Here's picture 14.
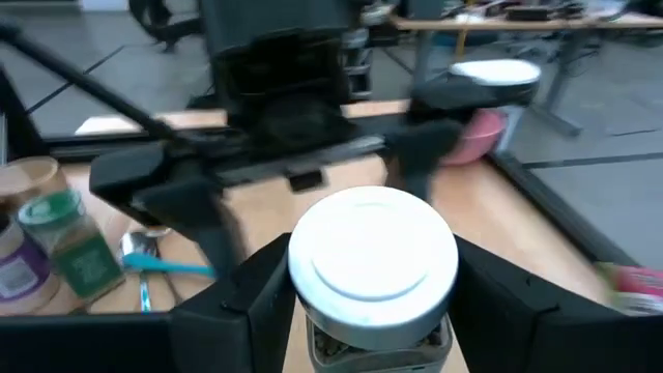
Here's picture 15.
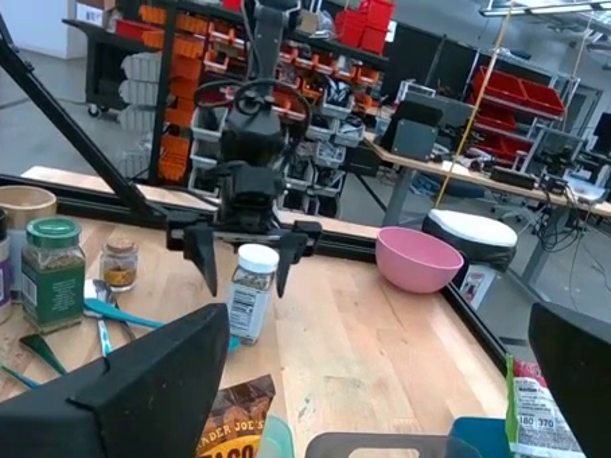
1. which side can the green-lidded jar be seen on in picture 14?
Left
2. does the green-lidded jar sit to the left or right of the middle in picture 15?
Left
